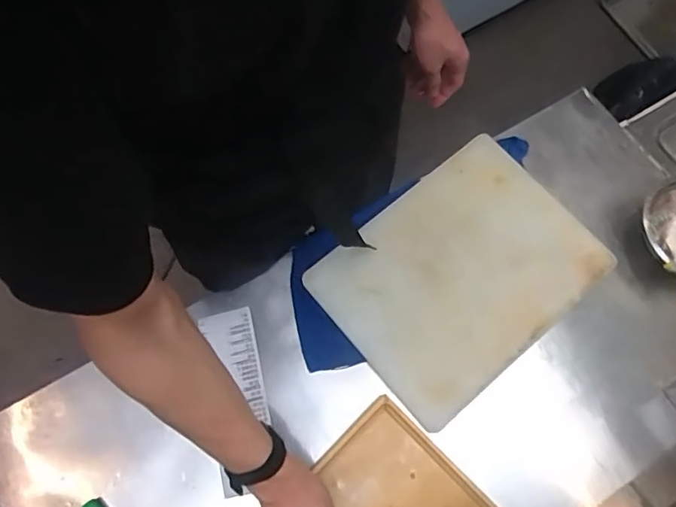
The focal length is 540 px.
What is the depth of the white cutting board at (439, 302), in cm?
81.5
